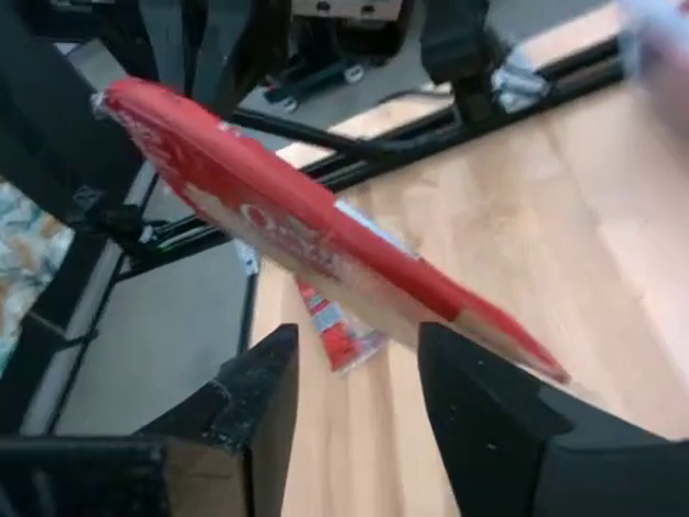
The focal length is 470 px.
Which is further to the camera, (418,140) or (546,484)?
(418,140)

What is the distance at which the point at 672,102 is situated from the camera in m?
0.49

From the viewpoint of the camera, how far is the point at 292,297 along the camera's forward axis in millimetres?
610

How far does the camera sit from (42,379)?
2.07 m

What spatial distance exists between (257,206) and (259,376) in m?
0.07

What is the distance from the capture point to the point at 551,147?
58.0 centimetres

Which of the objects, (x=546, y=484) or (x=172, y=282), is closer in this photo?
(x=546, y=484)

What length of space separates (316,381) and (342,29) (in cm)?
38.3

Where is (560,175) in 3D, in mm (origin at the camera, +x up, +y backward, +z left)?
(94, -547, -246)

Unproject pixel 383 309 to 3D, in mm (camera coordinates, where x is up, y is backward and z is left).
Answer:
(-15, -140, -11)

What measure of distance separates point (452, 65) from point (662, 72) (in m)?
0.21

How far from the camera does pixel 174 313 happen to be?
208.8 cm

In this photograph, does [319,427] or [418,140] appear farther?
[418,140]

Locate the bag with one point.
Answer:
(310, 229)

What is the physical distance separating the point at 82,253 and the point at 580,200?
8.821ft

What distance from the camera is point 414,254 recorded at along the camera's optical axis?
12.5 cm

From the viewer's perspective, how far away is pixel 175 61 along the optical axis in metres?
0.17

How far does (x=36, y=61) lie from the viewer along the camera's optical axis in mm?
2621
